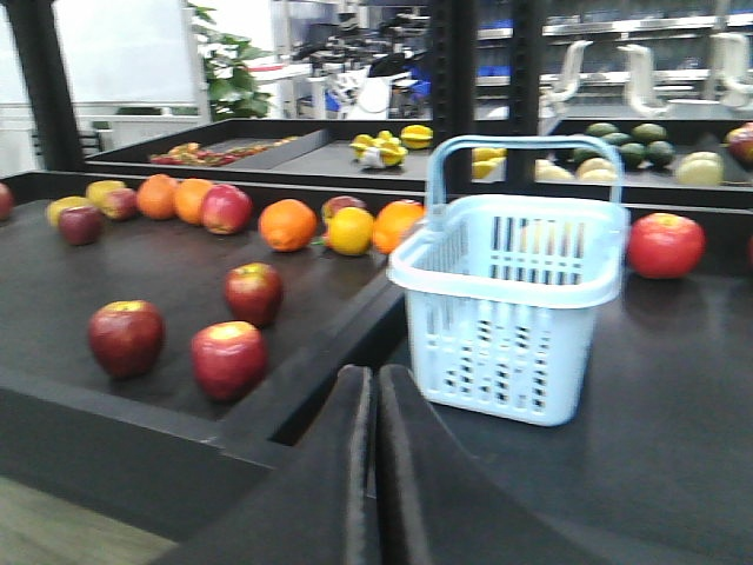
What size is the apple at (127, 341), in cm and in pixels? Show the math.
Actual size ≈ 8.3 cm
Edge pixels: (122, 301), (132, 376)
Size in the image = √((132 - 122)² + (376 - 301)²) = 76 px
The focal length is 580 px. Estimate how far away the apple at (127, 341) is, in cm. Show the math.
Distance from the camera = focal length × actual size / size in the image = 580 × 8.3 / 76 = 63.3 cm
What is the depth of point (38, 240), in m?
1.164
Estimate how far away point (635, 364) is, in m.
0.624
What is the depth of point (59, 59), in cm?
143.7
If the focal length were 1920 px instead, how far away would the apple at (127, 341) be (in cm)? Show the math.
Distance from the camera = focal length × actual size / size in the image = 1920 × 8.3 / 76 = 209.7 cm
